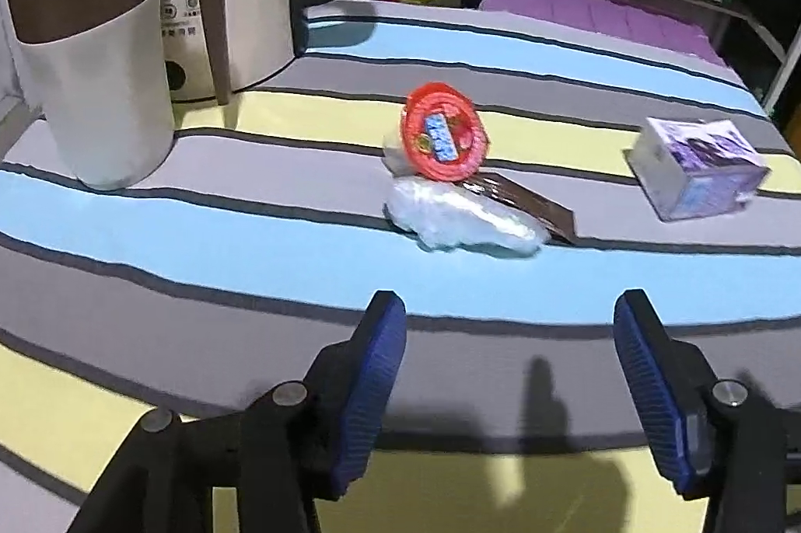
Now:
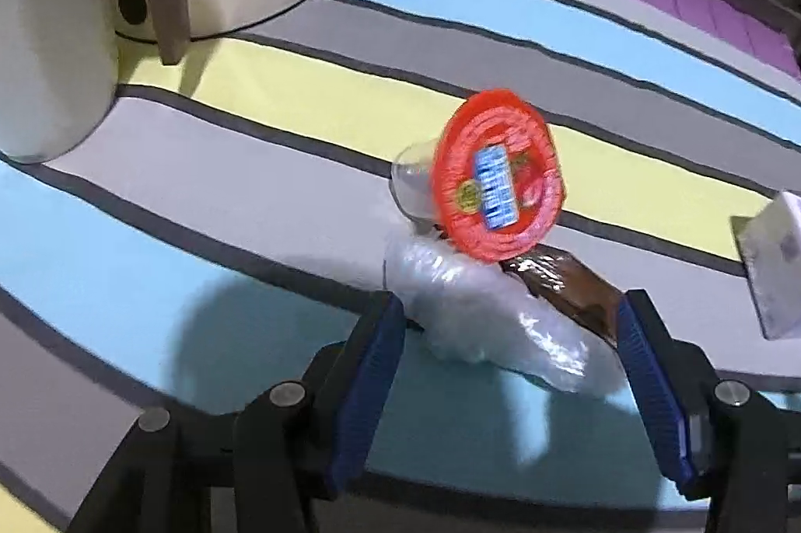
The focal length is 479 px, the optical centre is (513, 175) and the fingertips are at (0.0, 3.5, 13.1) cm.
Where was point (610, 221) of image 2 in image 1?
[530, 161]
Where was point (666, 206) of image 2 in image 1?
[571, 149]
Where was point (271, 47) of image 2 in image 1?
[281, 93]
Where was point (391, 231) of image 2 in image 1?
[386, 182]
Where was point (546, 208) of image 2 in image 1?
[476, 149]
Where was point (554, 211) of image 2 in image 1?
[482, 151]
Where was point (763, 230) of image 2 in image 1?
[643, 150]
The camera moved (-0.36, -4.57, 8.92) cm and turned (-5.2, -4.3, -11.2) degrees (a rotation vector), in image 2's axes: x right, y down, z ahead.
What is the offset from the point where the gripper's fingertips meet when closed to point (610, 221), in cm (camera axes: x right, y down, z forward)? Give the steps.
In image 1: (530, 161)
Lens distortion: small
Corrected for the turn = (530, 161) rotated by (5.2, 4.3, 11.2) degrees = (573, 124)
Parallax in y = 124 − 221 = -97 px
Pixels from centre = 124 − 175 = -51 px
Depth = (focal length × move down − pixels from centre × move ahead) ÷ parallax = (479 × (-4.57) − (-51) × 8.92) ÷ (-97) = (-2189.03 − (-454.92)) ÷ (-97) = -1734.11 ÷ (-97) = 17.9 cm
Right of the camera = (x − centre x) × depth ÷ focal length = (610 − 513) × 17.9 ÷ 479 = 3.6 cm
Down from the camera = (y − centre y) × depth ÷ focal length = (221 − 175) × 17.9 ÷ 479 = 1.7 cm
From the fingertips = (right, down, depth) − fingertips = (3.6, 1.7, 17.9) − (0.0, 3.5, 13.1) = (3.6, -1.8, 4.8) cm
Between the fingers? no
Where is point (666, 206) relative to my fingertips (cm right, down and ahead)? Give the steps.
In image 1: (571, 149)
Lens distortion: small
Corrected for the turn = (571, 149) rotated by (5.2, 4.3, 11.2) degrees = (617, 120)
Parallax in y = 120 − 206 = -86 px
Pixels from centre = 120 − 175 = -55 px
Depth = (focal length × move down − pixels from centre × move ahead) ÷ parallax = (479 × (-4.57) − (-55) × 8.92) ÷ (-86) = (-2189.03 − (-490.6)) ÷ (-86) = -1698.43 ÷ (-86) = 19.7 cm
Right of the camera ≈ 6.6 cm
Down from the camera ≈ 1.3 cm
From the fingertips = (right, down, depth) − fingertips = (6.6, 1.3, 19.7) − (0.0, 3.5, 13.1) = (6.6, -2.2, 6.6) cm
Between the fingers? no
